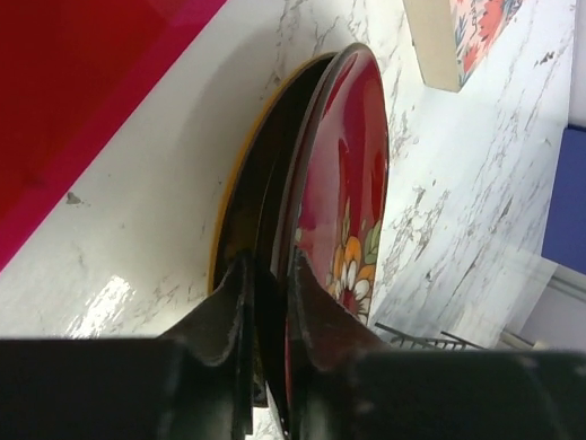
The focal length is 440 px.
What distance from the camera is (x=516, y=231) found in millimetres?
553

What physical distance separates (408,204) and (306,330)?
0.782ft

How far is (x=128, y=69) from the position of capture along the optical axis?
0.132 m

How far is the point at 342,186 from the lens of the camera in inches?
7.89

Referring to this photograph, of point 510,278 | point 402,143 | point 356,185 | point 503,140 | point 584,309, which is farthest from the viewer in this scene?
point 584,309

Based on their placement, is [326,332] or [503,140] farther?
[503,140]

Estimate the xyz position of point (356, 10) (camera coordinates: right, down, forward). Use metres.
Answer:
(0.028, -0.093, 0.194)

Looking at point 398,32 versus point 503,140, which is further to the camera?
point 503,140

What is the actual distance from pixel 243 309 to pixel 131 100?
3.08 inches

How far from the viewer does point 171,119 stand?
0.150 metres

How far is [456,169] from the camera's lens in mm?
344

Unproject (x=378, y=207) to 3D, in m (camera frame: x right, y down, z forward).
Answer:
(0.046, -0.007, 0.242)

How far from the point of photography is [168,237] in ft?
0.557

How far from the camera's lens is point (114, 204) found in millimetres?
147

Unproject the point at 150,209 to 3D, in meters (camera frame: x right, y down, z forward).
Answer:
(-0.052, -0.004, 0.159)

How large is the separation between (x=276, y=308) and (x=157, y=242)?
2.55 inches

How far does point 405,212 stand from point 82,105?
232mm

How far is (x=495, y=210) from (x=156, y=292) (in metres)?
0.386

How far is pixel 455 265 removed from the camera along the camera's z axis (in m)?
0.432

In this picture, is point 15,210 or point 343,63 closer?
point 15,210

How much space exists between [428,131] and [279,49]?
149 mm

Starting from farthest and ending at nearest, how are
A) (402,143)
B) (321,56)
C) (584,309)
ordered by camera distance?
(584,309)
(402,143)
(321,56)

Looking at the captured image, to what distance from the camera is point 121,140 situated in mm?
140
